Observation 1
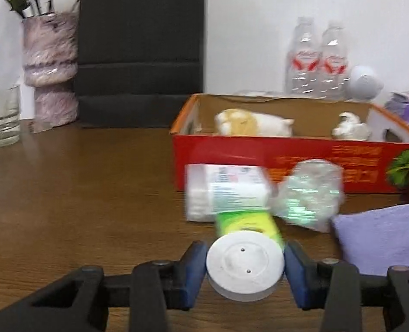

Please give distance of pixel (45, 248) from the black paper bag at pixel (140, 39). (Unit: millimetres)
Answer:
428 millimeters
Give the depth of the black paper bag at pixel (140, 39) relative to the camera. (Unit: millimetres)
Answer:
571 millimeters
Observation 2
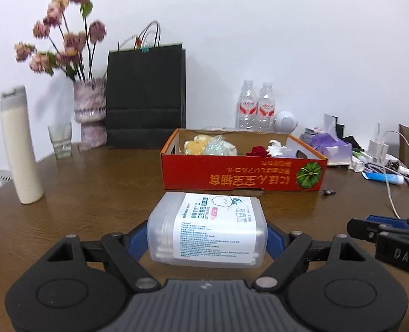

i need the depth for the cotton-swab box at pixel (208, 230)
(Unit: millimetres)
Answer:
125 millimeters
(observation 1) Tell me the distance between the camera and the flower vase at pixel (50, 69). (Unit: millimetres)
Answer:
592 millimeters
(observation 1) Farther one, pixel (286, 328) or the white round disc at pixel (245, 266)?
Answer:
pixel (286, 328)
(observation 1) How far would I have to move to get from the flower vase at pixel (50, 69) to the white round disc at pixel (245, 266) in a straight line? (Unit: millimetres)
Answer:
618 millimeters
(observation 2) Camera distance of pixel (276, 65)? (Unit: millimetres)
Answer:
648 millimeters
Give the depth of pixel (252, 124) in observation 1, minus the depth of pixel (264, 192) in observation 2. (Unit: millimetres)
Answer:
95 millimeters
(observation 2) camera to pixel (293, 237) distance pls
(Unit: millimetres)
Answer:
101 millimeters
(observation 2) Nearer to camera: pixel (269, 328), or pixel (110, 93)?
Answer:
pixel (269, 328)
